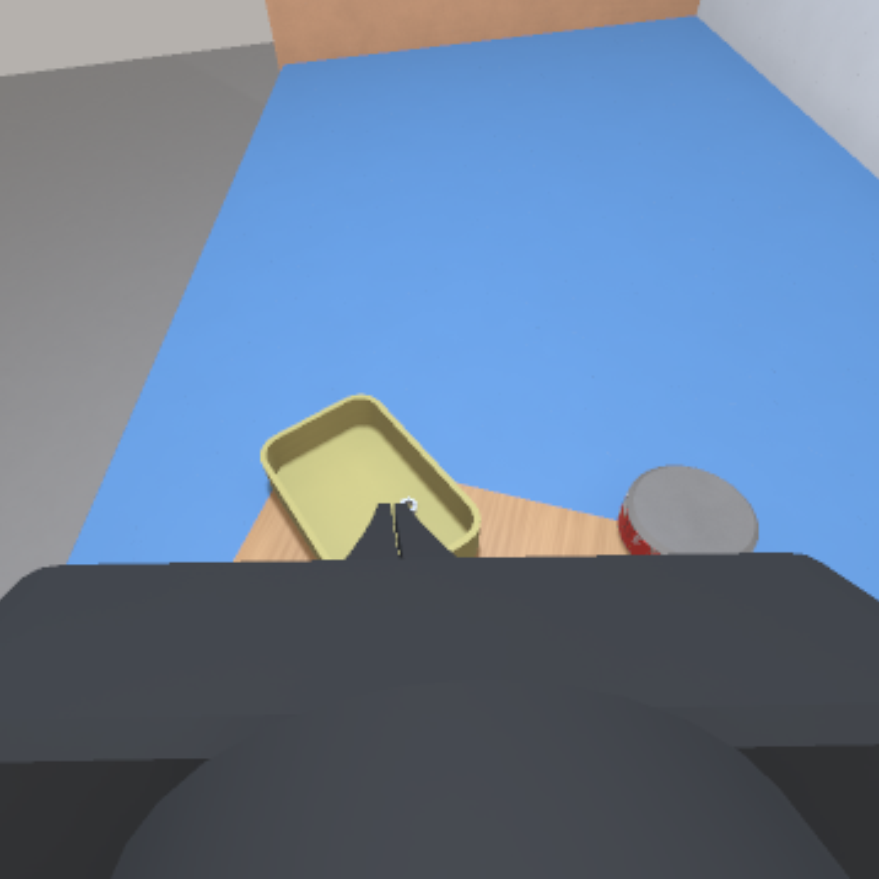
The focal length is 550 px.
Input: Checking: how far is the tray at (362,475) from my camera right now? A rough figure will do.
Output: around 481 mm
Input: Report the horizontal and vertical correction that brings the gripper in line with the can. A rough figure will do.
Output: 224 mm to the right; 107 mm down
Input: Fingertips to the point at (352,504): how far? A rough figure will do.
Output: around 308 mm
